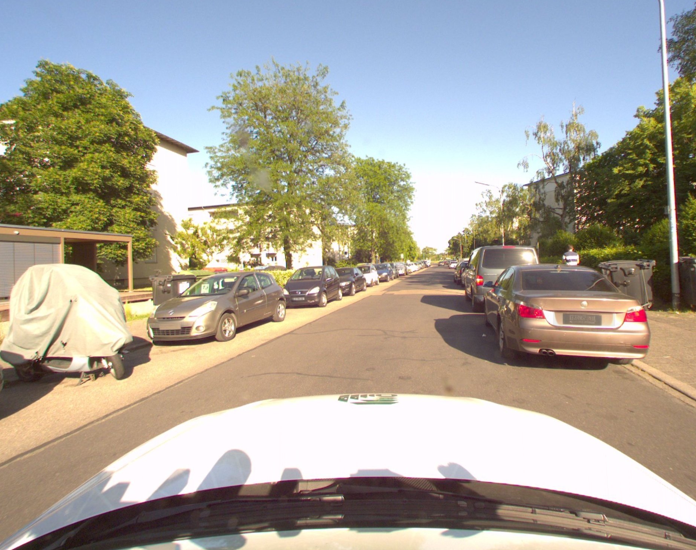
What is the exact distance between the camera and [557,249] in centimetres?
2132

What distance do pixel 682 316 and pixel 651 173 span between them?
38.5 meters

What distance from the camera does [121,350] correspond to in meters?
5.52

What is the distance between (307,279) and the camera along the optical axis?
1395 cm

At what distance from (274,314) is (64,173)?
18.0 m

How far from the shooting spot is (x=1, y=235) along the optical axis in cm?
1259

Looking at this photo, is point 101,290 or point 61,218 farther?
point 61,218

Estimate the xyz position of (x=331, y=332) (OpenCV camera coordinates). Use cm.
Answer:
(-37, 125, 822)

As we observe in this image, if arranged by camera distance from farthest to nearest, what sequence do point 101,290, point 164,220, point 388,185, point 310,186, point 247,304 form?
point 388,185 > point 164,220 > point 310,186 > point 247,304 > point 101,290

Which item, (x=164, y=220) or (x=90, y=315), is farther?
(x=164, y=220)

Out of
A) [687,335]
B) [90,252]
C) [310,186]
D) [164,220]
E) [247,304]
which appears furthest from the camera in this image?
[164,220]

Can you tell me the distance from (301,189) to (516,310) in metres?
25.4

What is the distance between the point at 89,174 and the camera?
64.4ft

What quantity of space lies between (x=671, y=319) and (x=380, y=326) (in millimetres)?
6421

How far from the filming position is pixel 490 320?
784 centimetres

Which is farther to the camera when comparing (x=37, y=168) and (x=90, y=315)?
(x=37, y=168)

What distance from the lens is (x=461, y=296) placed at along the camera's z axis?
15.3m

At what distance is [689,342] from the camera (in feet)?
19.3

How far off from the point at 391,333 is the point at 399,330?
0.43 metres

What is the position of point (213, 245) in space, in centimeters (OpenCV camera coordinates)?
(-1130, -248, 3098)

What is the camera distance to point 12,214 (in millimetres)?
19303

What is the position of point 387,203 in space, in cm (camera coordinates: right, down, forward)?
(764, -1366, 6883)

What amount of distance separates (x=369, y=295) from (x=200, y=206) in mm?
58469
